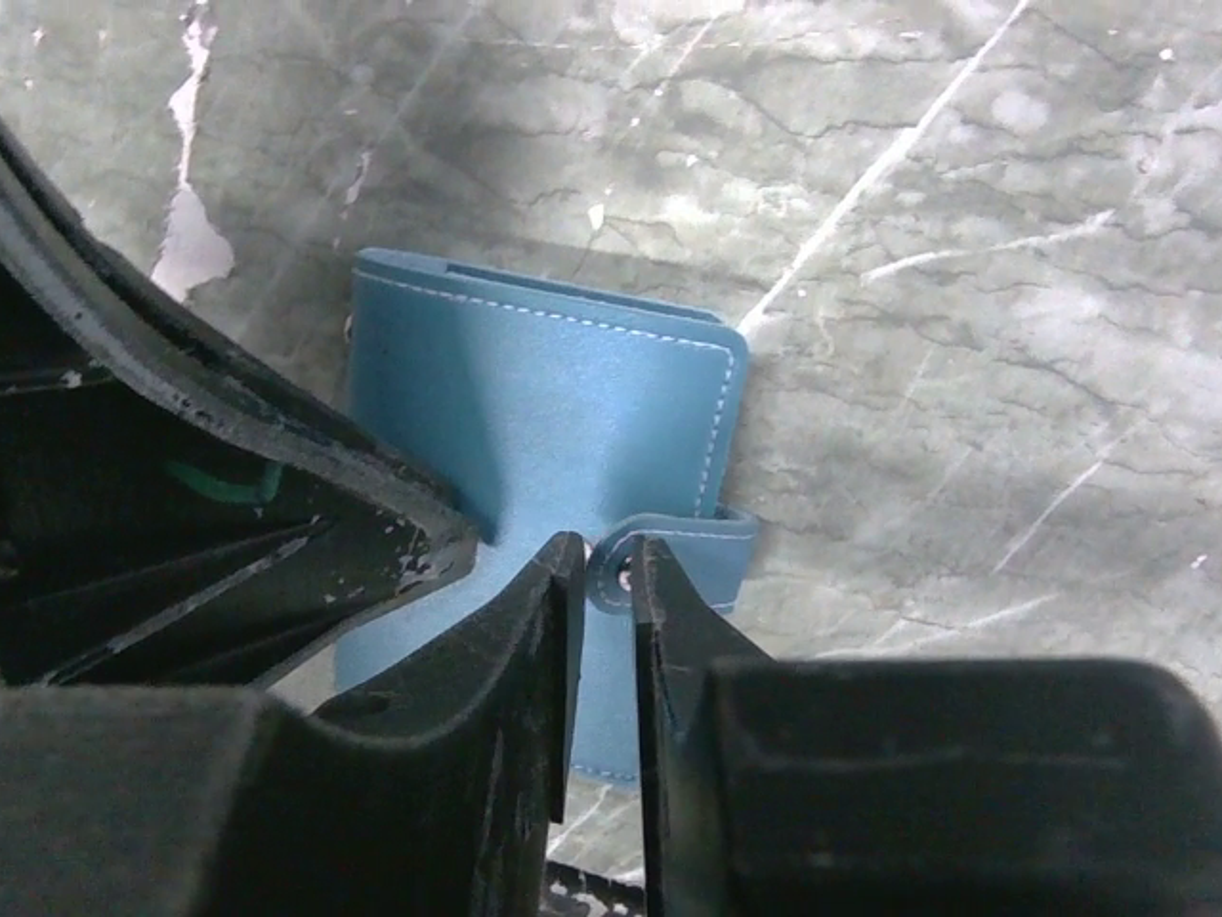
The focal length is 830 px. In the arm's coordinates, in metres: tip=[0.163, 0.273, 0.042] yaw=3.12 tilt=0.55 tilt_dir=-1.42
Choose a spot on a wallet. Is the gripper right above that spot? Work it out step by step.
Wallet: at (554, 390)
Going straight down, the gripper lands at: (622, 513)
Offset right in the picture ~ -0.013 m
Offset up in the picture ~ 0.026 m
Picture right, in the arm's axes = (cos(yaw), sin(yaw)) = (cos(3.12), sin(3.12)) = (-1.000, 0.022)
Picture up, in the arm's axes = (-sin(yaw), cos(yaw)) = (-0.022, -1.000)
Move = offset right * picture right + offset up * picture up = -0.013 * (-1.000, 0.022) + 0.026 * (-0.022, -1.000) = (0.012, -0.026) m
Target = tip + move = (0.163, 0.273) + (0.012, -0.026) = (0.175, 0.247) m
Distance to move = sqrt(0.012**2 + (-0.026)**2) = 0.029 m
Lined up (within 0.02 m)? 0.029 >= 0.02, so no
